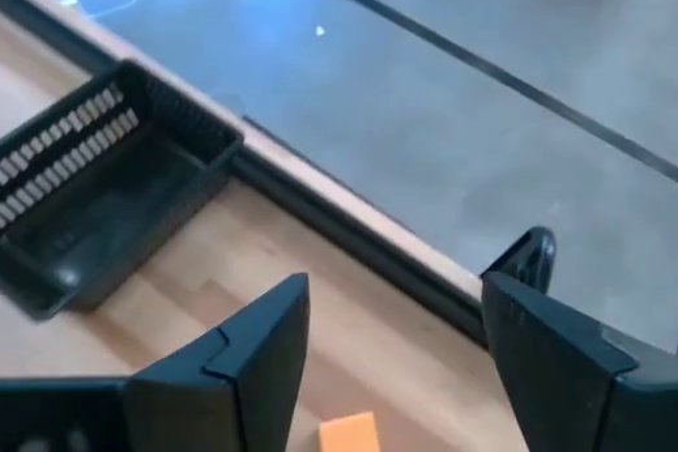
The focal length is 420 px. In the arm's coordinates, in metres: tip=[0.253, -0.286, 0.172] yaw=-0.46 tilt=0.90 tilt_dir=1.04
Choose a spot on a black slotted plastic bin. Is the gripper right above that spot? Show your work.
Black slotted plastic bin: pixel (63, 204)
Where the gripper would land: (349, 397)
Offset right in the picture ≈ -0.208 m
Offset up in the picture ≈ 0.121 m
Picture right, in the arm's axes = (cos(yaw), sin(yaw)) = (cos(-0.46), sin(-0.46)) = (0.896, -0.444)
Picture up, in the arm's axes = (-sin(yaw), cos(yaw)) = (0.444, 0.896)
Move = offset right · picture right + offset up · picture up = -0.208 · (0.896, -0.444) + 0.121 · (0.444, 0.896) = (-0.133, 0.201) m
New position = tip + move = (0.253, -0.286) + (-0.133, 0.201) = (0.120, -0.085) m
Distance to move = √((-0.133)² + 0.201²) = 0.241 m
Lined up (within 0.02 m)? 0.241 ≥ 0.02, so no
